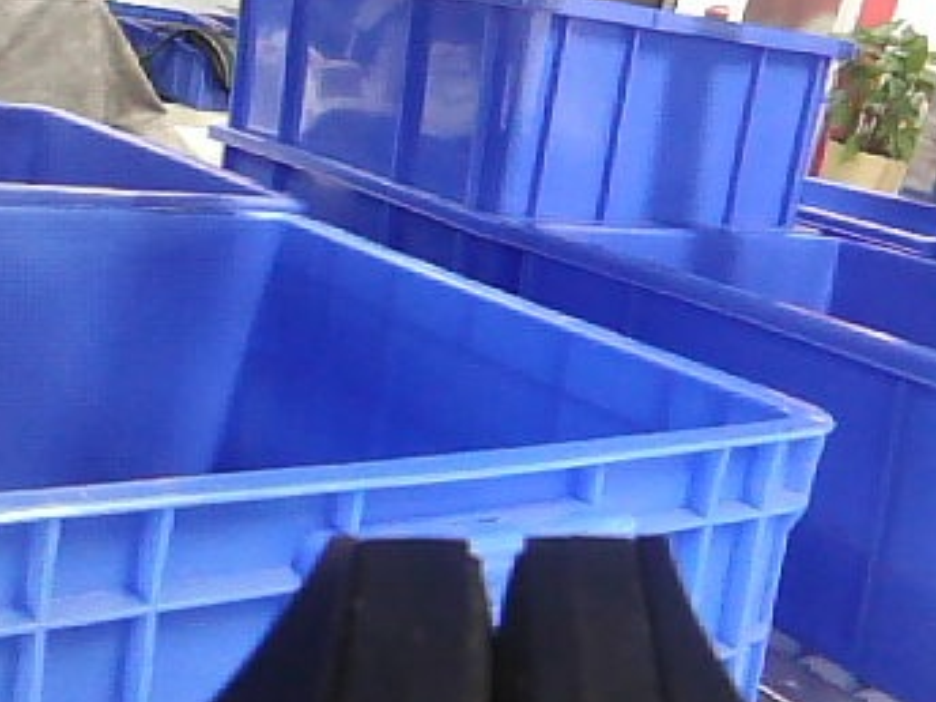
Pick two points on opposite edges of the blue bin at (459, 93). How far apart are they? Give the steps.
Actual span ≈ 49.2 cm
Opposite edges: (240, 62), (808, 144)
Apparent span = sqrt((808 - 240)^2 + (144 - 62)^2) = 574 px
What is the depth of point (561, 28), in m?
0.917
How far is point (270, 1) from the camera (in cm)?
115.2
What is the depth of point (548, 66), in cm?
91.8
